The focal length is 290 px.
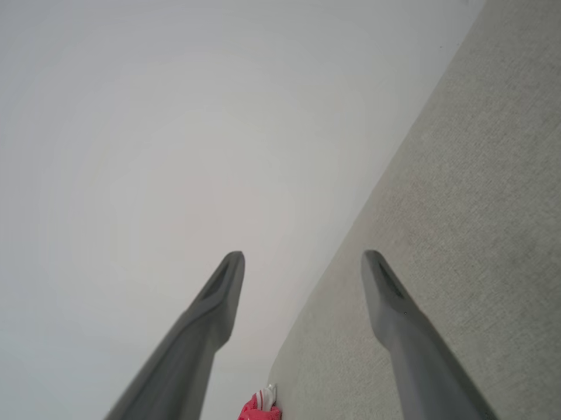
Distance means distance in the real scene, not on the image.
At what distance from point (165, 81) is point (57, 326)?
2.369 ft

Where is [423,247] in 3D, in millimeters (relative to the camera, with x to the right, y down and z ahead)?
(123, 32, 243)

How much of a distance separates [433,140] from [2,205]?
2.501ft

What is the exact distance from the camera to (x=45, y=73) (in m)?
0.450

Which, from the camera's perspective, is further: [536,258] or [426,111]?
[426,111]

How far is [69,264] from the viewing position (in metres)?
0.663

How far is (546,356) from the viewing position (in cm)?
13.2

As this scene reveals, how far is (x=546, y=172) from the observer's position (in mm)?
156

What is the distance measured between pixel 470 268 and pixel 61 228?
0.718 m

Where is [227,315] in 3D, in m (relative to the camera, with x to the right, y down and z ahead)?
(-0.016, 0.033, 0.090)

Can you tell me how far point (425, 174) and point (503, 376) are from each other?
0.586ft

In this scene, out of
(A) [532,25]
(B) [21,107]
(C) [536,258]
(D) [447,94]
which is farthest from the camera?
(B) [21,107]

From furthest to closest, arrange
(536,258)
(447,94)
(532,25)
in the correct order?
(447,94)
(532,25)
(536,258)

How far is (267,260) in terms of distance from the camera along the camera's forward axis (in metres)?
0.643

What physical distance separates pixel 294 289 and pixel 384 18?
0.554 m

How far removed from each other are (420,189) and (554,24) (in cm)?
15.3

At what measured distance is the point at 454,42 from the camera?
39.8 cm

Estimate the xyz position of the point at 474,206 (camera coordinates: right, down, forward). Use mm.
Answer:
(141, -2, 202)

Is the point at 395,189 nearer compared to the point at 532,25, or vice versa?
the point at 532,25

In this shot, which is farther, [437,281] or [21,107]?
[21,107]

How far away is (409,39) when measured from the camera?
407 mm

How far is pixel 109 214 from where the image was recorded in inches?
23.48

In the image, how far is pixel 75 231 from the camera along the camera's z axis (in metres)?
0.615
